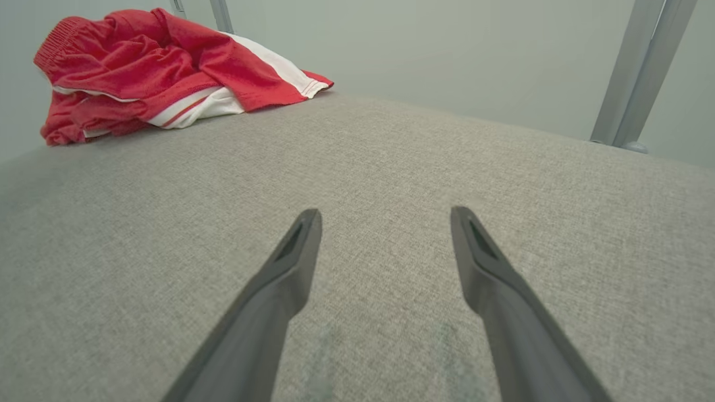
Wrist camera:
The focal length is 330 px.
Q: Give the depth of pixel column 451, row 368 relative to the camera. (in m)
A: roughly 0.121 m
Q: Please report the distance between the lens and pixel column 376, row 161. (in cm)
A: roughly 24.8 cm
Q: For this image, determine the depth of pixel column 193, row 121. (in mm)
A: roughly 345 mm
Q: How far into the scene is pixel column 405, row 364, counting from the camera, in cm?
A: roughly 12.5 cm
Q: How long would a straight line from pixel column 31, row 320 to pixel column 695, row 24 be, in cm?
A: roughly 71.9 cm
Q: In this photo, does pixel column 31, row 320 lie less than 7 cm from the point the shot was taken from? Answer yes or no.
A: no
